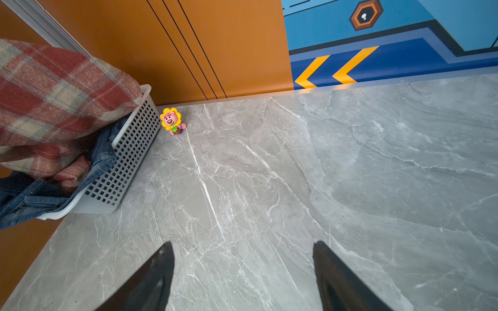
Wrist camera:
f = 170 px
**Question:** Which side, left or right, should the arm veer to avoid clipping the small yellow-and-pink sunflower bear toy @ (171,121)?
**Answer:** right

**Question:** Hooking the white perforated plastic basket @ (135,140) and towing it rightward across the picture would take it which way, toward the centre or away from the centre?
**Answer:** toward the centre

